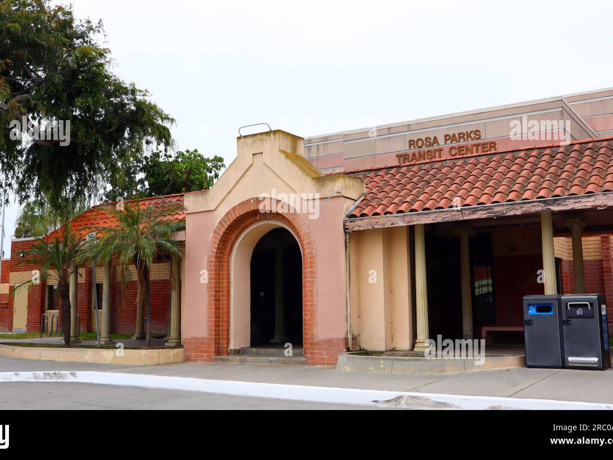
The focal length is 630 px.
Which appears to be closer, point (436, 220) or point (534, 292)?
point (436, 220)

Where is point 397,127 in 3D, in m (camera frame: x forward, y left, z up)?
(20.98, -3.02, 3.38)

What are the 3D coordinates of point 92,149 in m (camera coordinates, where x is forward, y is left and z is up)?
(18.55, 6.34, 2.38)

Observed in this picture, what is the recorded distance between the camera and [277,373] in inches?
458

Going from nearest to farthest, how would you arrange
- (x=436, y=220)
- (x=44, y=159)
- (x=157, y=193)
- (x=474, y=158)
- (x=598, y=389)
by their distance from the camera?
(x=598, y=389), (x=436, y=220), (x=474, y=158), (x=44, y=159), (x=157, y=193)

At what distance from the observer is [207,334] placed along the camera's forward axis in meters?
14.1

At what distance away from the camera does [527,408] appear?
7.64 meters

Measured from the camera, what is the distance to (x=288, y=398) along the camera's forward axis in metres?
9.39

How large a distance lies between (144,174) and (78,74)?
2034 cm

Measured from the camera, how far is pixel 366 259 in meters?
13.2

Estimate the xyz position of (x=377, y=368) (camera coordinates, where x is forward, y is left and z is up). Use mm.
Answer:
(11548, -1294, -2520)

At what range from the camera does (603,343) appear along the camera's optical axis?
34.4ft

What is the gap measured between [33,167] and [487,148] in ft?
44.7

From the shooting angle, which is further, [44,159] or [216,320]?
[44,159]

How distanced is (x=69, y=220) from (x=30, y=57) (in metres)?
4.79

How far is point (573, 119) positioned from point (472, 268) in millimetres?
5239

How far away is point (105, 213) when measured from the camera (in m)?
18.6

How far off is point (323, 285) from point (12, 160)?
10.9 metres

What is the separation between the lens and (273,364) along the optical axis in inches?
528

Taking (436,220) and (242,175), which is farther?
(242,175)

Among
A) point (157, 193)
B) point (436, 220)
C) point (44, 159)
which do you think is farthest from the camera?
point (157, 193)

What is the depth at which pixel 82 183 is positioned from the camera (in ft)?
63.2
